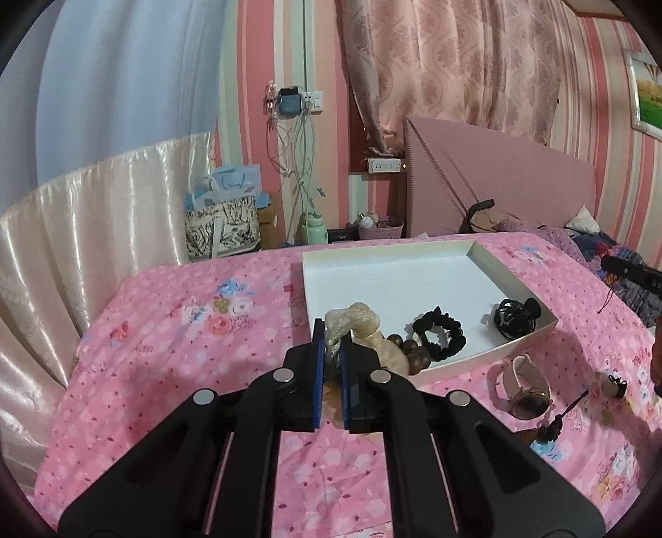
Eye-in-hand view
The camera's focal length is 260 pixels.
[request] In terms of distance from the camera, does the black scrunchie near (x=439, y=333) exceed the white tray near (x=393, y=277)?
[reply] Nope.
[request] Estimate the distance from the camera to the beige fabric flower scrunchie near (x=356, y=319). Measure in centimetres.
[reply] About 12.7 centimetres.
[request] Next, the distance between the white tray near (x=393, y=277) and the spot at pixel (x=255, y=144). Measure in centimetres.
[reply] About 83.9 centimetres.
